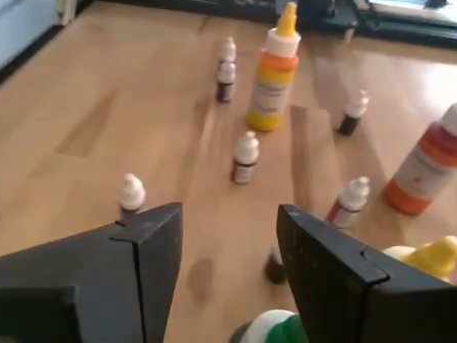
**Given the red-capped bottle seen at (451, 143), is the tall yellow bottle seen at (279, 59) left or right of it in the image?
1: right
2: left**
2

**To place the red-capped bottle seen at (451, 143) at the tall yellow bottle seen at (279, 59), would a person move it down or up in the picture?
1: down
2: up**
2

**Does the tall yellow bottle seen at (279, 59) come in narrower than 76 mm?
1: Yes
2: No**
1

